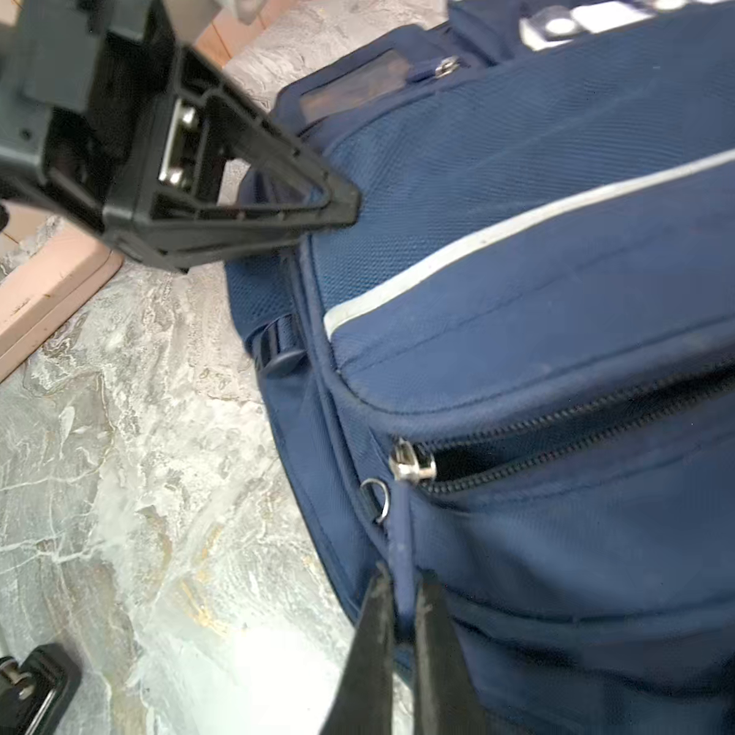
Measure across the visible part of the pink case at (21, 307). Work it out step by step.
Actual span ≈ 6.6 cm
Opposite edges: (0, 284), (48, 336)
Span in the image = √((48 − 0)² + (336 − 284)²) = 71 px
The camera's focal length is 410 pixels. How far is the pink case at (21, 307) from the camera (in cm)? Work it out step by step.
Distance = focal length × actual span / span in the image = 410 × 6.6 / 71 = 38.1 cm
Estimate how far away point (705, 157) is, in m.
0.13
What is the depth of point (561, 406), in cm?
9.2
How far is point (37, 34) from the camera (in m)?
0.11
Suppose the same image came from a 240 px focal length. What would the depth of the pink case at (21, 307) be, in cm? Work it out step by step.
Distance = focal length × actual span / span in the image = 240 × 6.6 / 71 = 22.3 cm
